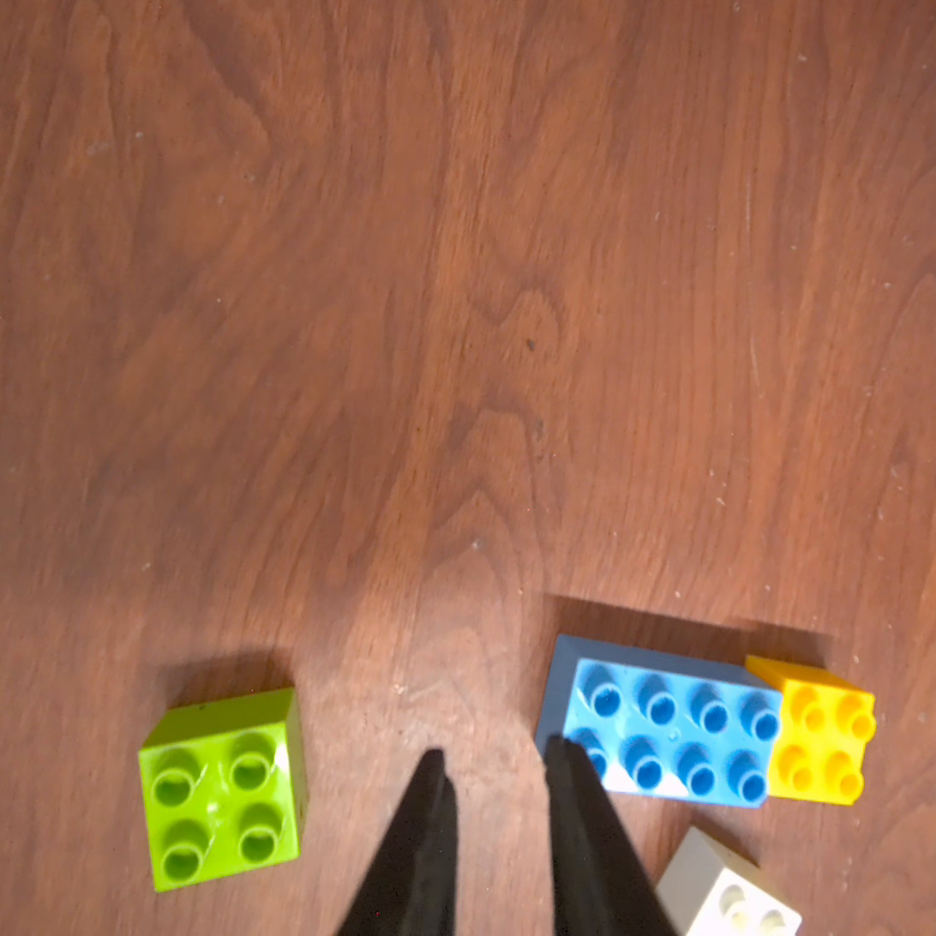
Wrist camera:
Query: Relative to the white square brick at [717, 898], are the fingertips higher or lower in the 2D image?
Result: higher
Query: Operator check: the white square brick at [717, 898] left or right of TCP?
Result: right
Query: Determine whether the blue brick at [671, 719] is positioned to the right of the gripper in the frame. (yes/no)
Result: yes
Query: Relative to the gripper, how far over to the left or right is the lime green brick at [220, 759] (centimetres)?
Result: left 6.7 cm
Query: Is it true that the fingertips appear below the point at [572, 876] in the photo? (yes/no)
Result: no
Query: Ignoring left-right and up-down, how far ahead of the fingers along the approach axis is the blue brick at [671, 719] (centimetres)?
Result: 4.0 cm
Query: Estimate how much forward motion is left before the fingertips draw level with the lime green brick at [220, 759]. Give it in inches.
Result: 0.9 in
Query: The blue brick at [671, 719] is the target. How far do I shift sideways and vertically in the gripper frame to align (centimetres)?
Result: right 4.2 cm and down 4.4 cm
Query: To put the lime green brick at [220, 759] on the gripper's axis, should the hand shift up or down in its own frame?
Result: down
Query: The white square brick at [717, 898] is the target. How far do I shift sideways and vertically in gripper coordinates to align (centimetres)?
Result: right 5.8 cm and down 9.6 cm
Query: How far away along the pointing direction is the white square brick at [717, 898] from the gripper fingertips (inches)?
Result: 1.0 in
